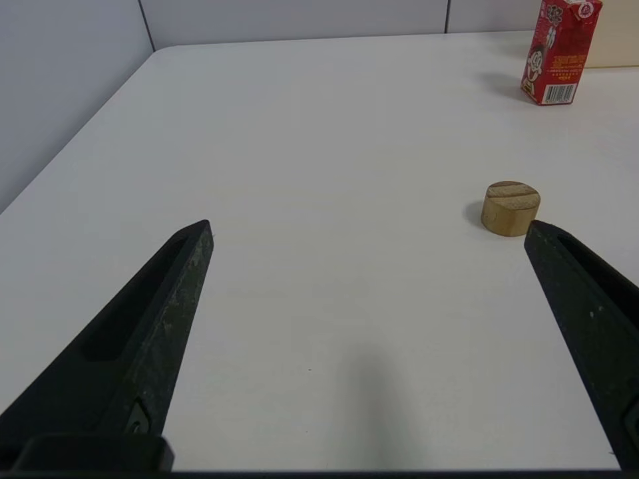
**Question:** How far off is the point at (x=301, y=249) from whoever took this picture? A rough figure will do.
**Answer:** ~26 cm

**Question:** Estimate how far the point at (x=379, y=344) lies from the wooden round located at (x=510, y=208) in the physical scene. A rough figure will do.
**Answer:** ~12 cm

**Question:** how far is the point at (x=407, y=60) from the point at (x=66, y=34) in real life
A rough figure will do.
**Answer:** ~35 cm

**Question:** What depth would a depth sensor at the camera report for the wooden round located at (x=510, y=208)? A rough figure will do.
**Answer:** ~25 cm

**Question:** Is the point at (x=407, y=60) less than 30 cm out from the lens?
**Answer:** nope

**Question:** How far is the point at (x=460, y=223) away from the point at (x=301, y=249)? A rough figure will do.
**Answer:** ~10 cm

